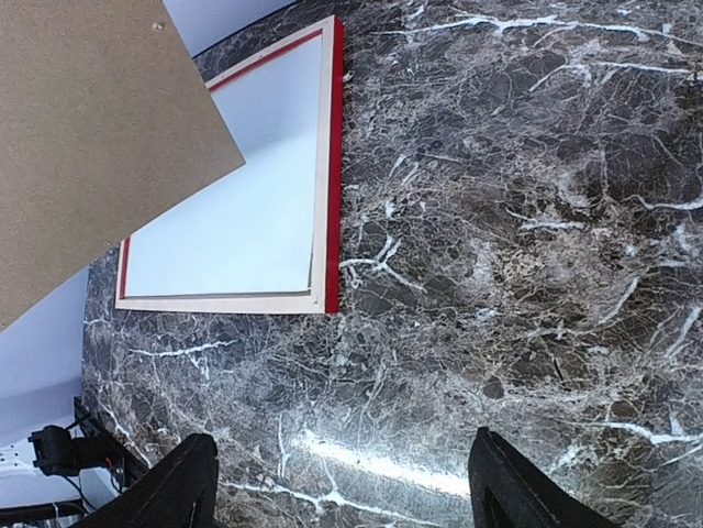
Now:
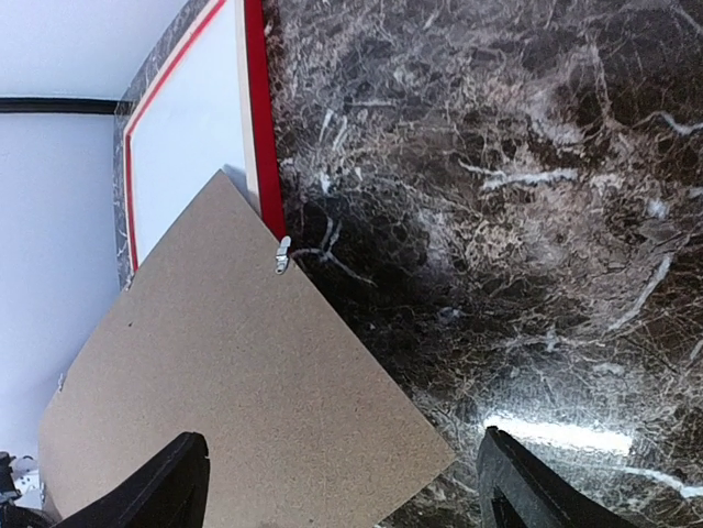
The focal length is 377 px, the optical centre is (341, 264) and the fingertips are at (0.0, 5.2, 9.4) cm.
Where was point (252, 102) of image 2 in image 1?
[330, 136]
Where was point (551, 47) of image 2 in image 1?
[577, 147]
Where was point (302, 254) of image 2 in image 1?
[355, 263]
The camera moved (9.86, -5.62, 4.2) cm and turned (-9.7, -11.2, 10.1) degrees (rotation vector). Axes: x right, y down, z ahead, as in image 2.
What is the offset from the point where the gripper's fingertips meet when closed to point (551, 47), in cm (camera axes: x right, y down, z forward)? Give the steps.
Match in image 1: (577, 147)
Lens distortion: too large to triangulate
Depth by eye ≈ 13.6 cm
Right of the camera ≈ 9.8 cm
Down from the camera ≈ -10.1 cm
From the fingertips = (right, down, depth) - fingertips = (9.8, -10.1, 13.6) - (0.0, 5.2, 9.4) = (9.8, -15.3, 4.2) cm
Would the fingertips close on that exact spot? no
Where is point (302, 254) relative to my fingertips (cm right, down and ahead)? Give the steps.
Match in image 1: (355, 263)
Lens distortion: small
Without the rotation = (355, 263) rotated by (9.7, 11.2, -10.1) degrees = (425, 188)
Shift in x = 425 - 302 = 123 px
Pixels from centre = 425 - 341 = 84 px
Depth = (focal length × move right - pixels from centre × move ahead) / shift = (377 × 9.86 - 84 × 4.2) / 123 = (3717.22 - 352.8) / 123 = 3364.42 / 123 = 27.4 cm
Right of the camera = (x - centre x) × depth / focal length = (302 - 341) × 27.4 / 377 = -2.8 cm
Down from the camera = (y - centre y) × depth / focal length = (254 - 264) × 27.4 / 377 = -0.7 cm
From the fingertips = (right, down, depth) - fingertips = (-2.8, -0.7, 27.4) - (0.0, 5.2, 9.4) = (-2.8, -5.9, 18.0) cm
Would the fingertips close on that exact spot? no
